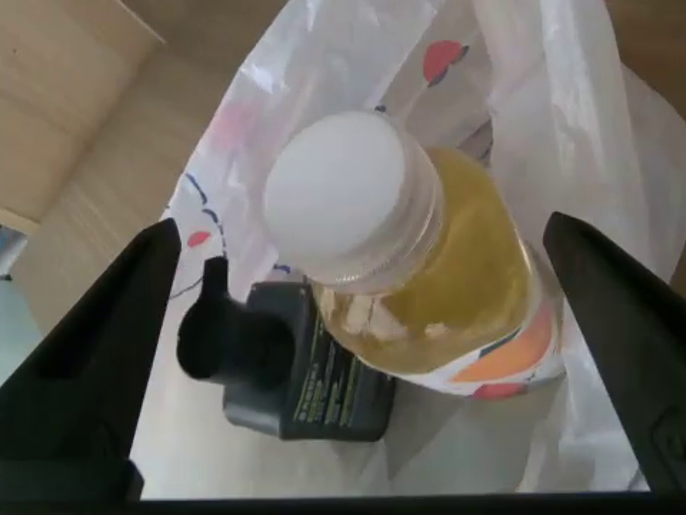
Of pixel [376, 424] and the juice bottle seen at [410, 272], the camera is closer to the juice bottle seen at [410, 272].
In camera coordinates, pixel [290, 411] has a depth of seven inches.
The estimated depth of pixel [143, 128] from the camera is twenty inches.
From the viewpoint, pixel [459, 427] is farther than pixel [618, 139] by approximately three inches.
